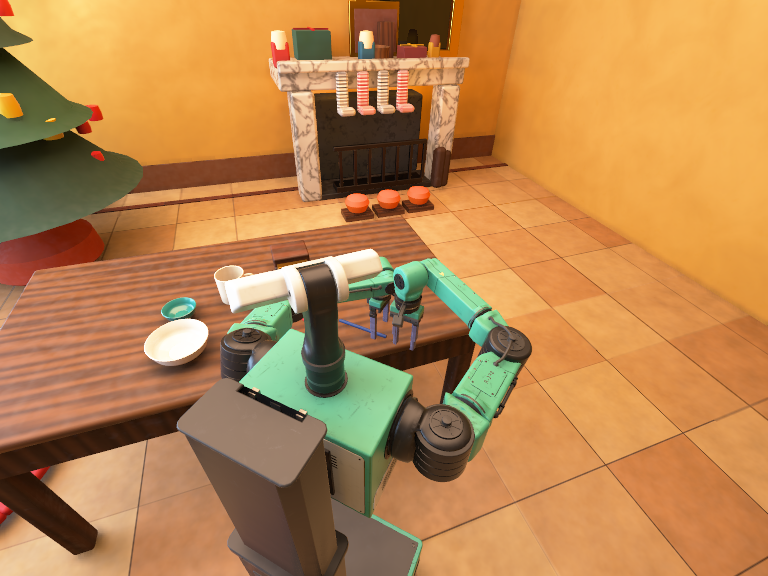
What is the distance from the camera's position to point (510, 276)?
2.795 metres

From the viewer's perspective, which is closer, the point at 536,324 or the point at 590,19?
the point at 536,324

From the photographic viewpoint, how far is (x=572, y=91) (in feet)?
11.500

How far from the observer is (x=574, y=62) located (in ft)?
11.242

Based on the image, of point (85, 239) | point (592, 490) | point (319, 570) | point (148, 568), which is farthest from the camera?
point (85, 239)

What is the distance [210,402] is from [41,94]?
9.040 ft

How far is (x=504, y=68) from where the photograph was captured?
424.5 centimetres

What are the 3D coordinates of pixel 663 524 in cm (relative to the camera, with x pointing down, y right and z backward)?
(94.2, 111.3, -150.9)

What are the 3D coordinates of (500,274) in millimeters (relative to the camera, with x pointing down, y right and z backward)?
(-100, 864, -2812)

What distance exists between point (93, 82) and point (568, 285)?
13.476 ft

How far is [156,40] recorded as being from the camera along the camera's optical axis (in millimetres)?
3108

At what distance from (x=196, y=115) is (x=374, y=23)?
183.8 centimetres

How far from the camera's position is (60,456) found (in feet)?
3.471

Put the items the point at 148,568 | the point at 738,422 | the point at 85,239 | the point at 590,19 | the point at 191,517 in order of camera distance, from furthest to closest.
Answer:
the point at 590,19 > the point at 85,239 > the point at 738,422 > the point at 191,517 > the point at 148,568

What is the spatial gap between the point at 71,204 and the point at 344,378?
247.9cm

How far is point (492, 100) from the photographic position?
4425mm

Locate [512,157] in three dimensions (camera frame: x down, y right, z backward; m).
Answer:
(-1.537, 1.513, -4.464)

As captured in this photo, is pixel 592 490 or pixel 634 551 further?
pixel 592 490

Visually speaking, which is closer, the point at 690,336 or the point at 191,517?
the point at 191,517

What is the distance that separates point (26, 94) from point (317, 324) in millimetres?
2718

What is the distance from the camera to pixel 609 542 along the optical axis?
57.26 inches

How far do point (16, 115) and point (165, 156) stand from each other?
1.660 m

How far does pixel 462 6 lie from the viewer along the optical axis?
3.646 metres
